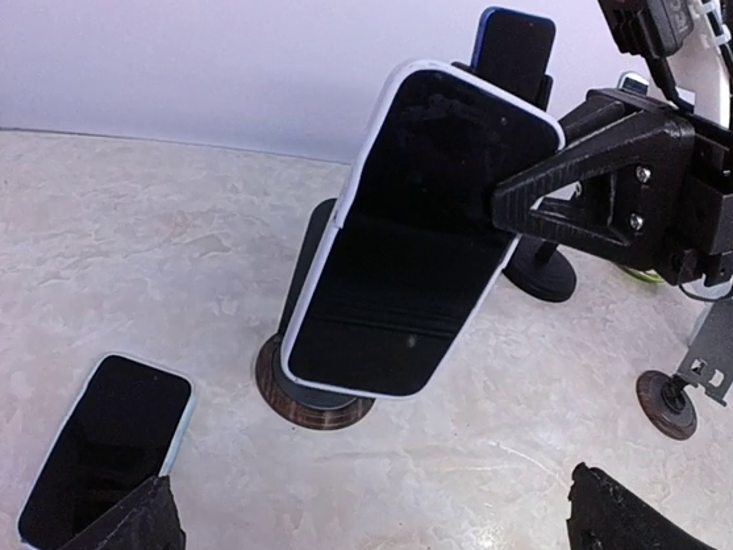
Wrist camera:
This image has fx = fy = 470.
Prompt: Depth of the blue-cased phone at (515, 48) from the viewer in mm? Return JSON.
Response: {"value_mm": 299}

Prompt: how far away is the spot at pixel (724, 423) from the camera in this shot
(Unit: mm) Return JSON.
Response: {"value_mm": 440}

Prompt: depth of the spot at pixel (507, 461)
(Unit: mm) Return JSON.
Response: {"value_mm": 332}

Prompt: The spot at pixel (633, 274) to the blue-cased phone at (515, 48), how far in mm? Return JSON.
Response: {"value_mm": 476}

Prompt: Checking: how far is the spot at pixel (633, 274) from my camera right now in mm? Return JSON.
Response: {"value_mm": 630}

